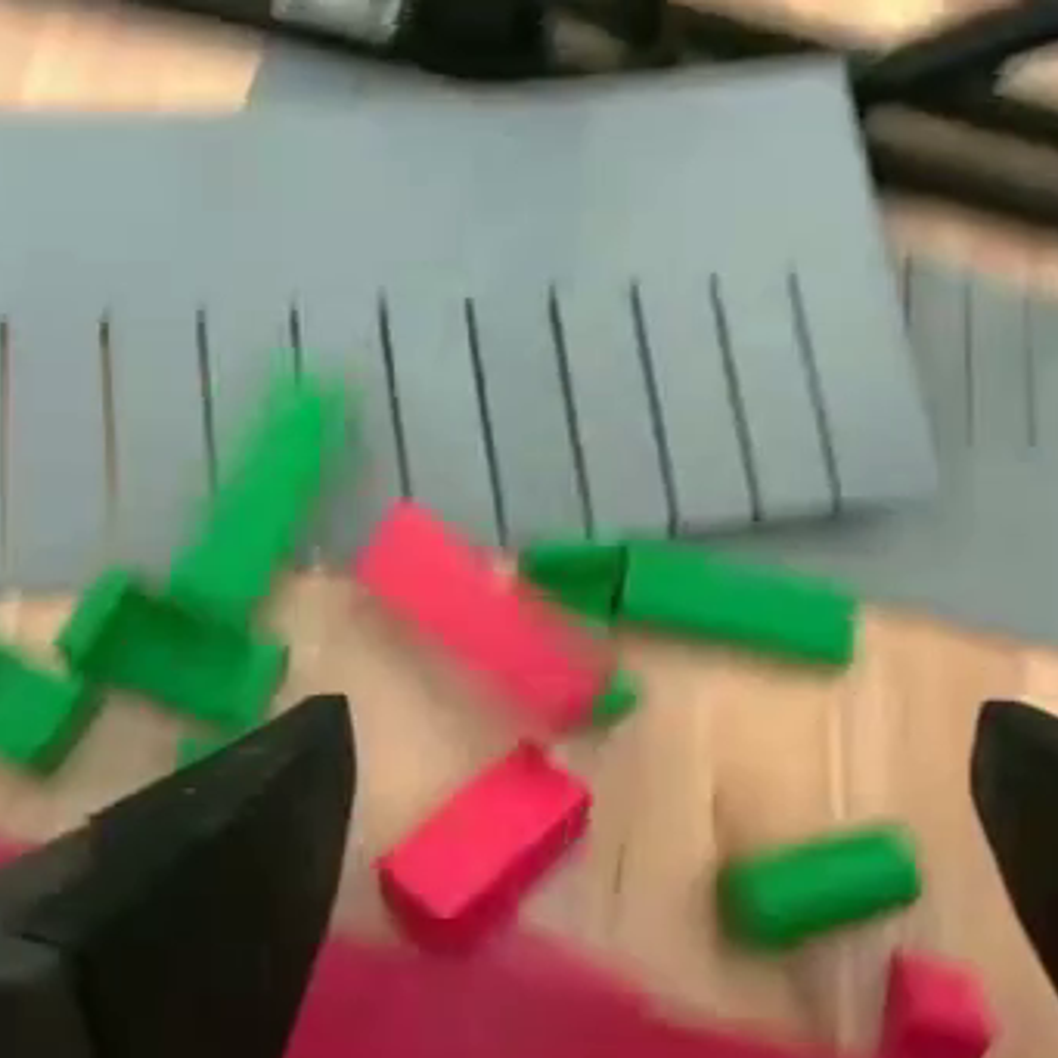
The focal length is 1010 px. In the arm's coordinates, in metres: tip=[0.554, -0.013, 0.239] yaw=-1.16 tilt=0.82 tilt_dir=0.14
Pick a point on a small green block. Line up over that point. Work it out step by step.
Small green block: at (702, 594)
Going straight down, the gripper lands at: (426, 919)
Error right in the image ≈ 0.094 m
Error up in the image ≈ 0.113 m
Image right, in the arm's axes = (cos(yaw), sin(yaw)) = (cos(-1.16), sin(-1.16)) = (0.399, -0.917)
Image up, in the arm's axes = (-sin(yaw), cos(yaw)) = (0.917, 0.399)
Move = error right × image right + error up × image up = 0.094 × (0.399, -0.917) + 0.113 × (0.917, 0.399) = (0.141, -0.041) m
New position = tip + move = (0.554, -0.013) + (0.141, -0.041) = (0.695, -0.054) m
Length of the move = √(0.141² + (-0.041)²) = 0.147 m
Lined up to begin with (within 0.02 m)? 0.147 ≥ 0.02, so no
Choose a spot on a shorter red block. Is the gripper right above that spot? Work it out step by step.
Shorter red block: at (466, 864)
Going straight down, the gripper lands at: (426, 919)
Error right in the image ≈ 0.011 m
Error up in the image ≈ 0.016 m
Image right, in the arm's axes = (cos(yaw), sin(yaw)) = (cos(-1.16), sin(-1.16)) = (0.399, -0.917)
Image up, in the arm's axes = (-sin(yaw), cos(yaw)) = (0.917, 0.399)
Move = error right × image right + error up × image up = 0.011 × (0.399, -0.917) + 0.016 × (0.917, 0.399) = (0.019, -0.004) m
New position = tip + move = (0.554, -0.013) + (0.019, -0.004) = (0.573, -0.017) m
Length of the move = √(0.019² + (-0.004)²) = 0.019 m
Lined up (within 0.02 m)? 0.019 < 0.02, so yes
